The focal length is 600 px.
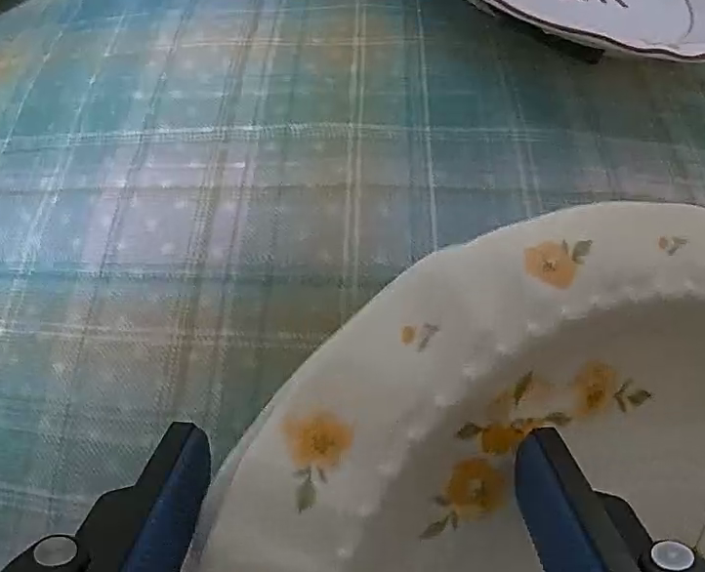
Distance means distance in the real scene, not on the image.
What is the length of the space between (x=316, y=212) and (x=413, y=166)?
0.036m

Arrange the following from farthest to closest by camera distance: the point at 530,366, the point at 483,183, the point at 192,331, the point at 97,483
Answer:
1. the point at 483,183
2. the point at 192,331
3. the point at 97,483
4. the point at 530,366

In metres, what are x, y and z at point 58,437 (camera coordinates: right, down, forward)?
(-0.081, 0.042, 0.147)

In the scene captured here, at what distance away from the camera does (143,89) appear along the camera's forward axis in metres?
0.213

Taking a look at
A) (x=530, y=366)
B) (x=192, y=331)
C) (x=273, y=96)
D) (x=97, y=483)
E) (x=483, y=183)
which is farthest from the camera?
(x=273, y=96)

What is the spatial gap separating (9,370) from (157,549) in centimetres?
10.3

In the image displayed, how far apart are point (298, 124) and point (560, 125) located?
93mm

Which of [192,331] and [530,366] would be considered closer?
[530,366]

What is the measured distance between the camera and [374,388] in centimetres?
10.9

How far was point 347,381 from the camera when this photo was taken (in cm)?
11.0

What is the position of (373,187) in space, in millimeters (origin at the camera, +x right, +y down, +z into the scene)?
(7, -31, 186)

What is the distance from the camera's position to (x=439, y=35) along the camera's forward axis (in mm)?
225

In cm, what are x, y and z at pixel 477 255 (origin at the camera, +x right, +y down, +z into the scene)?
(2.6, -0.6, 12.4)

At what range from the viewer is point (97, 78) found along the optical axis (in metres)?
0.218

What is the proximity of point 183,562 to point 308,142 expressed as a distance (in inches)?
5.58

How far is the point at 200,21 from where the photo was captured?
23.4cm

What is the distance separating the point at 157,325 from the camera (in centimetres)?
16.4

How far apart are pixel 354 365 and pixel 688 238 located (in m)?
0.084

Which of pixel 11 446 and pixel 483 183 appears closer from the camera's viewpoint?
pixel 11 446

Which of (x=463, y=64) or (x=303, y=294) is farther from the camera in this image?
(x=463, y=64)

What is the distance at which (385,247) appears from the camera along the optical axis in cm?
17.5

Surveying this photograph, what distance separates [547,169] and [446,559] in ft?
0.428

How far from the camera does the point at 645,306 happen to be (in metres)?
0.119
